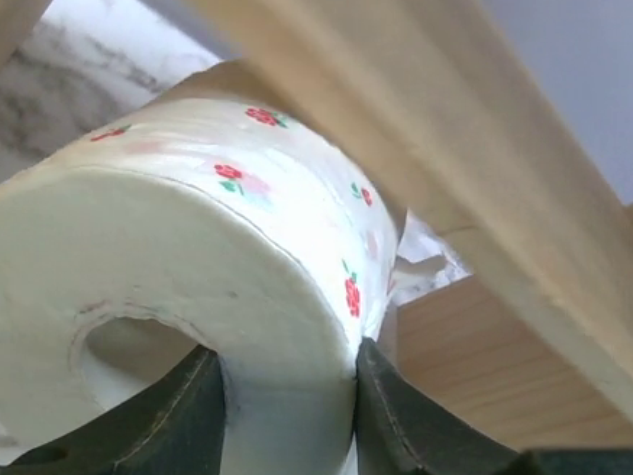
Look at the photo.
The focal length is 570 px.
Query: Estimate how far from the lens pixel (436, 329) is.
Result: 48.7 cm
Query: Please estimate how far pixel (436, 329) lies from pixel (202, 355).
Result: 39.0 cm
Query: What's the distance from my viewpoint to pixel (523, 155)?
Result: 25.4 cm
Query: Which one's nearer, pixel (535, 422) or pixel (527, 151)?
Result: pixel (527, 151)
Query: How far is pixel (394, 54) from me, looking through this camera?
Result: 18.5 cm
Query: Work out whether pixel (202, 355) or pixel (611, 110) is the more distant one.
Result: pixel (611, 110)
